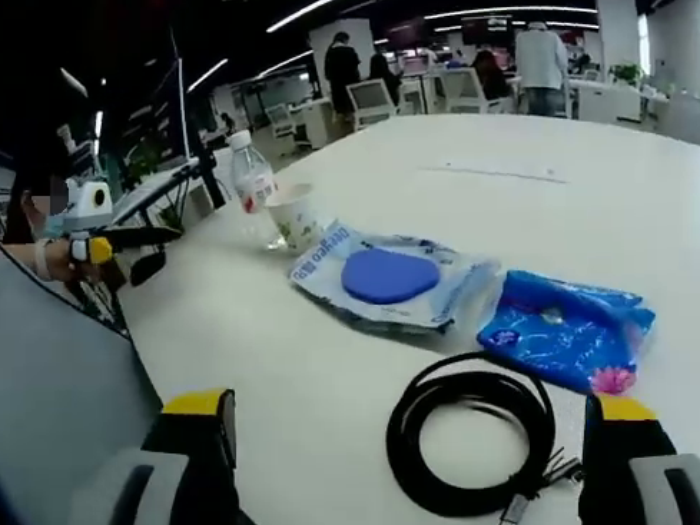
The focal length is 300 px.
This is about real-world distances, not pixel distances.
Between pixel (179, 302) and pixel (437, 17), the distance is 223.3 inches.
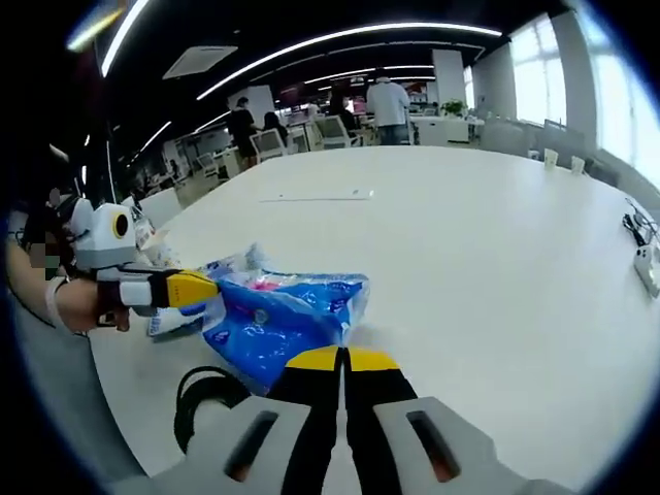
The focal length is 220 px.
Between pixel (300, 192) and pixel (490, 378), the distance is 21.1 inches.
